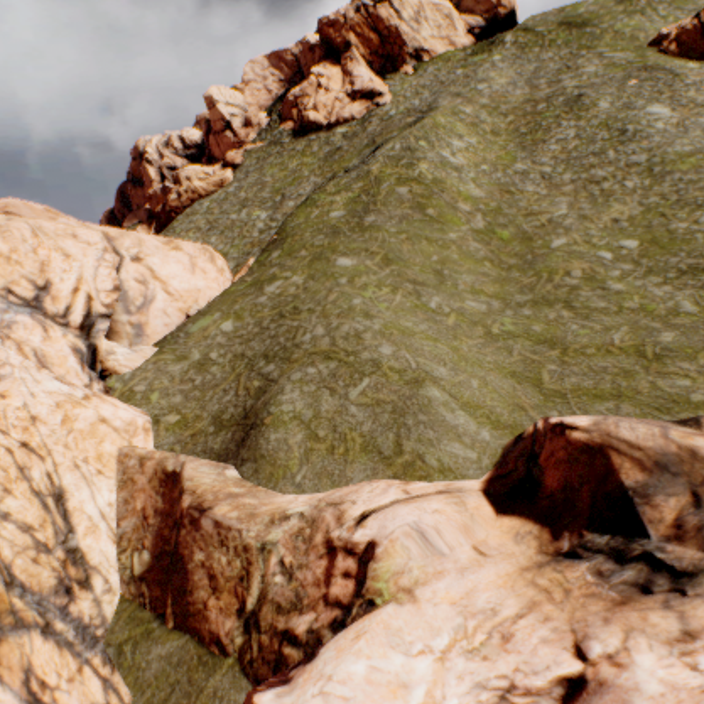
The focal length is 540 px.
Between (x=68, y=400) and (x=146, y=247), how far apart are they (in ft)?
48.6

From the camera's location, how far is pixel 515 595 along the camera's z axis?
10873 millimetres

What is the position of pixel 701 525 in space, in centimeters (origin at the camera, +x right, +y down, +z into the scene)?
(687, 344, 1041)

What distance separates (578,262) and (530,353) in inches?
343

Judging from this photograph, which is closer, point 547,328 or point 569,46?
point 547,328

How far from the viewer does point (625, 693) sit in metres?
7.68

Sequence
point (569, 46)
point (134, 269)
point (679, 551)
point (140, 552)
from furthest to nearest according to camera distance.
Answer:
point (569, 46) → point (134, 269) → point (140, 552) → point (679, 551)

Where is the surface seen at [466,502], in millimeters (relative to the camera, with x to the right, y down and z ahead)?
(3005, 3969, 13891)

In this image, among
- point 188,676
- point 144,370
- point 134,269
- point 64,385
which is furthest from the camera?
point 134,269

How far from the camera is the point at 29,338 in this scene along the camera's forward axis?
71.8 feet

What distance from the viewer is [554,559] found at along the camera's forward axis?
38.4 feet

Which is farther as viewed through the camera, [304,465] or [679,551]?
[304,465]

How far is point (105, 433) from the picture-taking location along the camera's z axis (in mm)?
19626

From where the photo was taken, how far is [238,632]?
1307 cm

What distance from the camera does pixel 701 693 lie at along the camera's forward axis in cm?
712

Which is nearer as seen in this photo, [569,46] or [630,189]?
[630,189]

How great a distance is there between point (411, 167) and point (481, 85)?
2687cm

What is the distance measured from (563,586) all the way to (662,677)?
3.03 metres

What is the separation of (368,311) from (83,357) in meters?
12.6

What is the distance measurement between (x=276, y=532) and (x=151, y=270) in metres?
21.2

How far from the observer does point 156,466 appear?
18.6m

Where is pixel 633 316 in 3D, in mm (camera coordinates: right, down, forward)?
(11805, -1409, 22906)

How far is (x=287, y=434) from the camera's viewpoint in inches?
718
